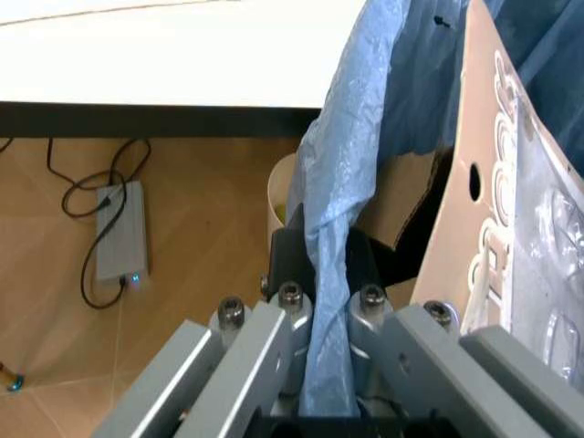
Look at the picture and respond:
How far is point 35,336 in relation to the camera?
79.2cm

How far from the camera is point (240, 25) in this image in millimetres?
231

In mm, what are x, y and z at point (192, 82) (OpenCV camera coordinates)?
(-66, -70, 202)

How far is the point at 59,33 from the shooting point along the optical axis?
7.91 inches

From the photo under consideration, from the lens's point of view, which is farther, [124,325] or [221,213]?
[221,213]

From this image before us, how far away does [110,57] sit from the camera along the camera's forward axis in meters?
0.200

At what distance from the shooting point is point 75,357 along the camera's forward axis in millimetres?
791

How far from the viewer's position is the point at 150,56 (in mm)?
205

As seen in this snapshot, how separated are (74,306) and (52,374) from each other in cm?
13.8

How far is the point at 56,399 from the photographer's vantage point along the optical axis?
2.457 ft

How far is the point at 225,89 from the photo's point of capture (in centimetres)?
20.5

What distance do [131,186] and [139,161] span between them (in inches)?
4.49

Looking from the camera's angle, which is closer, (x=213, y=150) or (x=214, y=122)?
(x=214, y=122)

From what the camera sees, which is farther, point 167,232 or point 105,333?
point 167,232

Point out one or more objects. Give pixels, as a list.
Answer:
- cardboard-backed clear packet [511, 210]

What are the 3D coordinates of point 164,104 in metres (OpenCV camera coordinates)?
(-0.085, -0.059, 0.202)

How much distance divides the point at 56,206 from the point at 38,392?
0.420 meters

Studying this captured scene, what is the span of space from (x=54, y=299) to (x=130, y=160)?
405 millimetres
